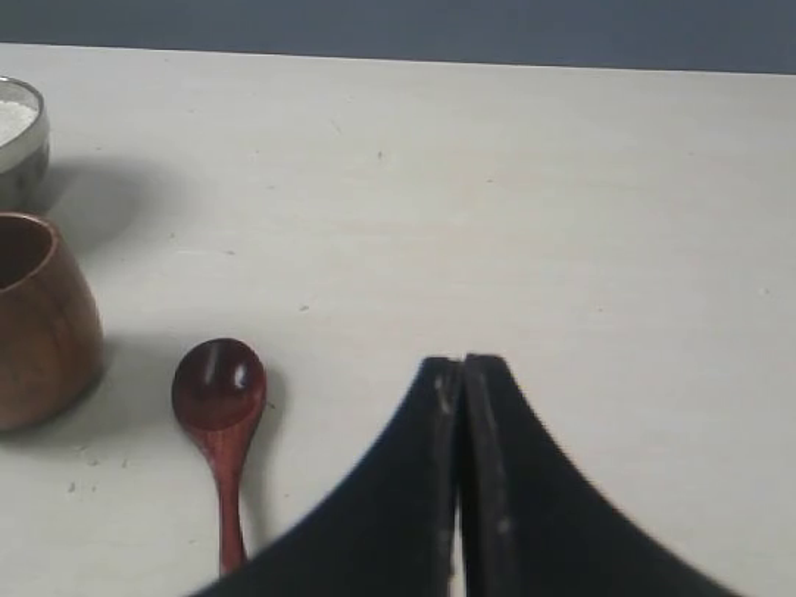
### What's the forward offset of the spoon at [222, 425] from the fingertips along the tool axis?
About 6.4 in.

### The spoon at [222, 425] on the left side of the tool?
Yes.

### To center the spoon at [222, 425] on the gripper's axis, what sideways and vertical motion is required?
Left 4.1 in / down 4.9 in.

